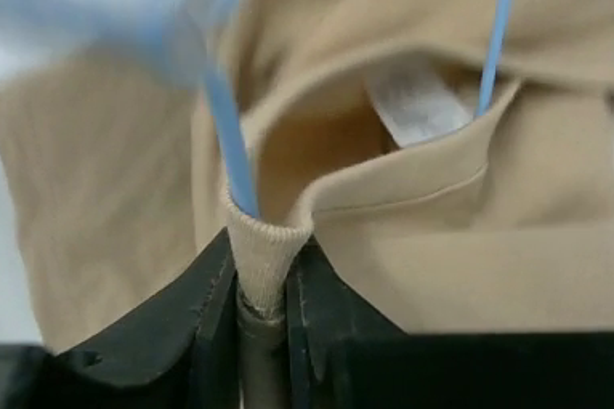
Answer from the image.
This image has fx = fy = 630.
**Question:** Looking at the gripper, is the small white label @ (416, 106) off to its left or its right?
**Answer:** right

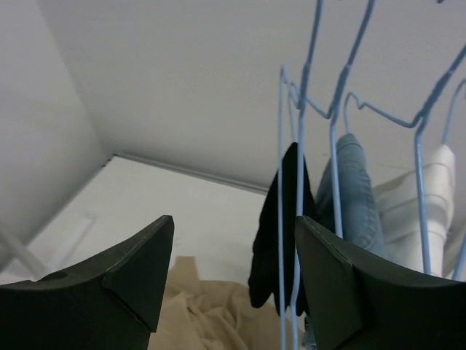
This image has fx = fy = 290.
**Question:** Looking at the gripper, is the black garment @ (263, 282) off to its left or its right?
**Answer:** right

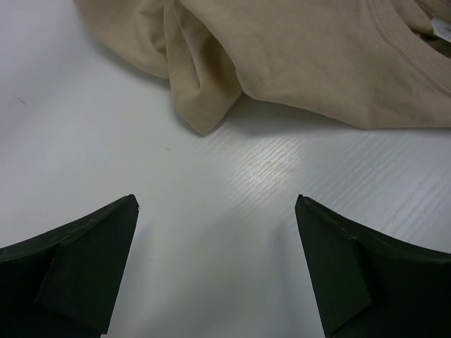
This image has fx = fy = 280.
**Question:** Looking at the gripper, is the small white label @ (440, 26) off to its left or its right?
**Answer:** right

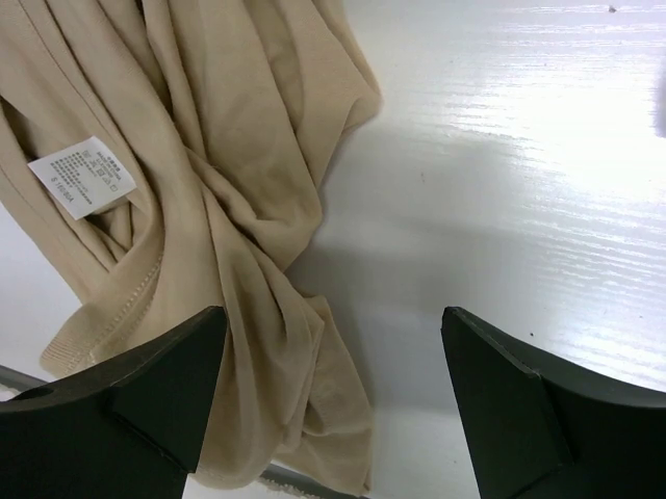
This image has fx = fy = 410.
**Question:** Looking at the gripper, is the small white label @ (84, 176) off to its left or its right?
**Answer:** left

